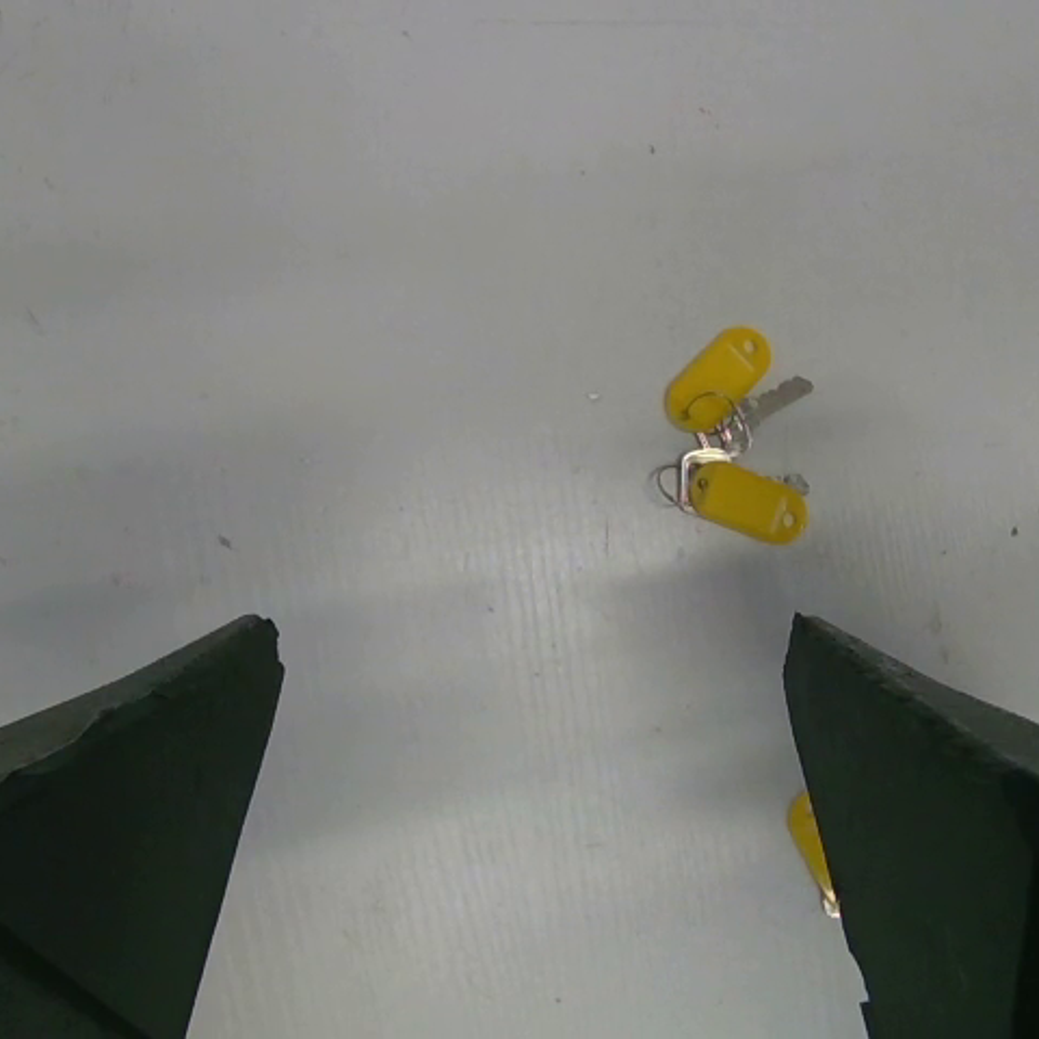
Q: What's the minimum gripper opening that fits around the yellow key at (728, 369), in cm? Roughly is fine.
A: 2 centimetres
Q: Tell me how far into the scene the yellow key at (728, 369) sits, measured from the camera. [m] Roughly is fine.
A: 0.31 metres
